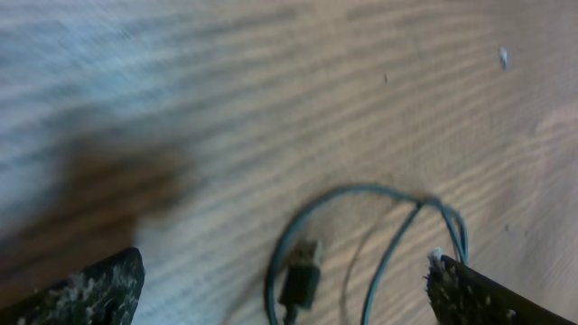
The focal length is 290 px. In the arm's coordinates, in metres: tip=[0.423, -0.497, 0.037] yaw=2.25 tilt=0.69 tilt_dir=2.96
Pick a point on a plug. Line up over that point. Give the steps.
Plug: at (302, 273)
Spot straight below the gripper: (240, 238)
Gap right in the picture ≈ 0.023 m
Gap up in the picture ≈ -0.015 m
Picture right, in the arm's axes = (cos(yaw), sin(yaw)) = (cos(2.25), sin(2.25)) = (-0.628, 0.778)
Picture up, in the arm's axes = (-sin(yaw), cos(yaw)) = (-0.778, -0.628)
Move = gap right · picture right + gap up · picture up = 0.023 · (-0.628, 0.778) + (-0.015) · (-0.778, -0.628) = (-0.003, 0.027) m
New position = tip + move = (0.423, -0.497) + (-0.003, 0.027) = (0.420, -0.470) m
Distance to move = √((-0.003)² + 0.027²) = 0.027 m
Lined up already (within 0.02 m)? 0.027 ≥ 0.02, so no
